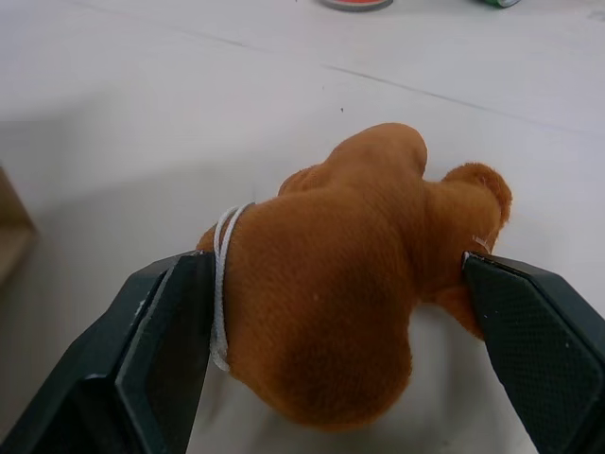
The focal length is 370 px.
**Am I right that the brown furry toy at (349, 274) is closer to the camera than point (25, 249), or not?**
yes

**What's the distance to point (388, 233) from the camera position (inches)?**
3.5 in

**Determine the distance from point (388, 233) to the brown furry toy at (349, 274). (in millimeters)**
16 mm

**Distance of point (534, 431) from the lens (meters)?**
0.071 m

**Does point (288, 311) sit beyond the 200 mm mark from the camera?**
no

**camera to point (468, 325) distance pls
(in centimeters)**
9.5 cm

